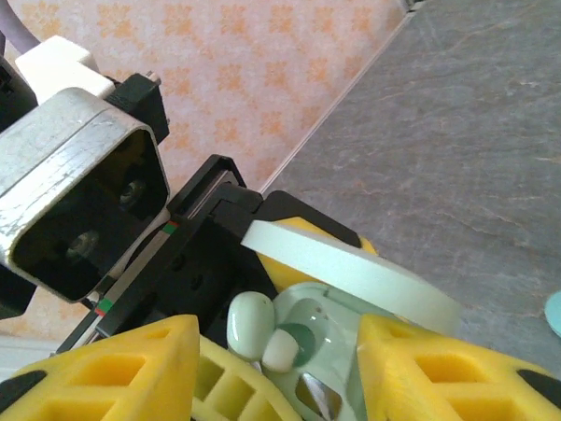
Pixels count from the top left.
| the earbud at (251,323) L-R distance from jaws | left by 9 mm |
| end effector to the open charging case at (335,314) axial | 13 mm |
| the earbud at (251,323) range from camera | 112 mm |
